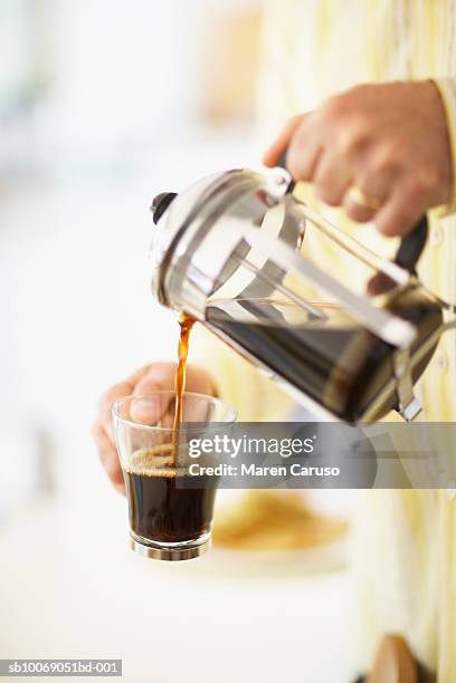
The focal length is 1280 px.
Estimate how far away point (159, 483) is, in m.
0.767
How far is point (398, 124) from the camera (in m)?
0.699
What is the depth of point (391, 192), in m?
0.686
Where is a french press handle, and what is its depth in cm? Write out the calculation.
Position in the image: (406, 242)
Edges: (277, 162), (421, 251)
Size in the image = √((421 - 277)² + (251 - 162)²) = 169 px
Real size ≈ 9.3 cm
Depth = focal length · real size / size in the image = 1280 · 9.3 / 169 = 70.4 cm
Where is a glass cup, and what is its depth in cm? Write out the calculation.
Position in the image: (167, 471)
Edges: (164, 391), (169, 558)
Size in the image = √((169 - 164)² + (558 - 391)²) = 167 px
Real size ≈ 10.2 cm
Depth = focal length · real size / size in the image = 1280 · 10.2 / 167 = 78.2 cm
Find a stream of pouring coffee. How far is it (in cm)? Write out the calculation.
Position in the image: (181, 375)
Edges: (174, 460), (186, 315)
Size in the image = √((186 - 174)² + (460 - 315)²) = 145 px
Real size ≈ 8.7 cm
Depth = focal length · real size / size in the image = 1280 · 8.7 / 145 = 76.8 cm
